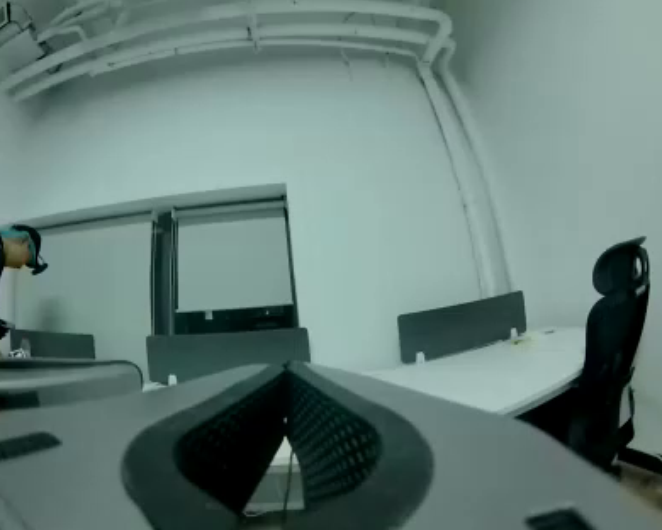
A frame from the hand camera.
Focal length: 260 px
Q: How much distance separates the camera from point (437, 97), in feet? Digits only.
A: 5.2
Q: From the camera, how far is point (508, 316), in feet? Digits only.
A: 4.3
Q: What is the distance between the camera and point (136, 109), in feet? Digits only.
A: 4.2
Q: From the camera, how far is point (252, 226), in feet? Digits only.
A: 4.8
